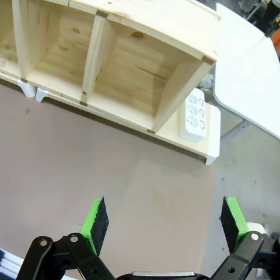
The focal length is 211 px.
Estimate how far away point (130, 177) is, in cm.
54.3
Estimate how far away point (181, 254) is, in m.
0.507
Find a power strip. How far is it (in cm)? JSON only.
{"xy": [196, 114], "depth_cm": 60.5}
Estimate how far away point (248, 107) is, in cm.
90.9
